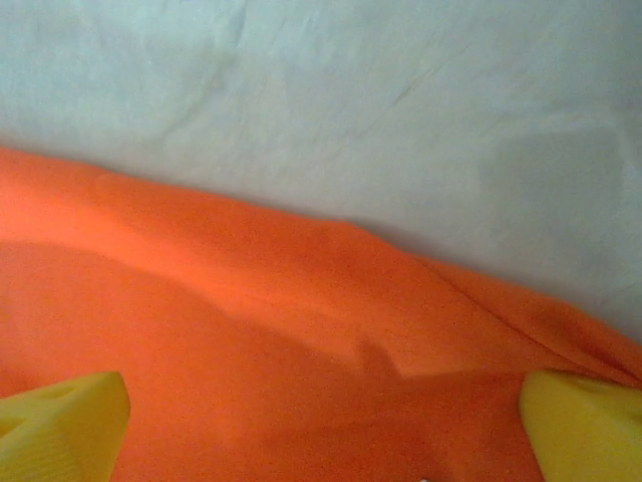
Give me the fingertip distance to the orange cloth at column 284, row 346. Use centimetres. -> Close to 2.5cm.
